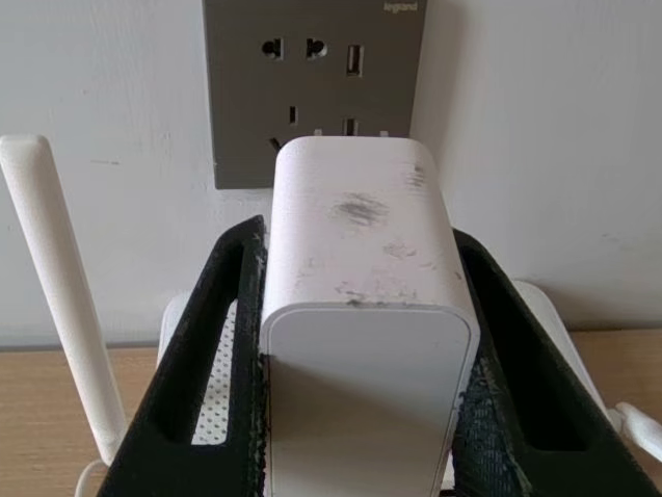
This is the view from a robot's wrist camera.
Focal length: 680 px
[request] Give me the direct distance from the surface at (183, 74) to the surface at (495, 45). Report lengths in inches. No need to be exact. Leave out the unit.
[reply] 5
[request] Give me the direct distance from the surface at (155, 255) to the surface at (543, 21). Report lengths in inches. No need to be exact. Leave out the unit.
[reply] 8
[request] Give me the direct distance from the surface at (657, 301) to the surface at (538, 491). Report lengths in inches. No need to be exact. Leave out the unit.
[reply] 13
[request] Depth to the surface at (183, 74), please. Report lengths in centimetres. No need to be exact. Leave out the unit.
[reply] 27
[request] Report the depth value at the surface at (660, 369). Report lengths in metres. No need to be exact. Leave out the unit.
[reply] 0.35
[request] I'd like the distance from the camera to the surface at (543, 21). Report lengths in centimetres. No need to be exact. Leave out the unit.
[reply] 28
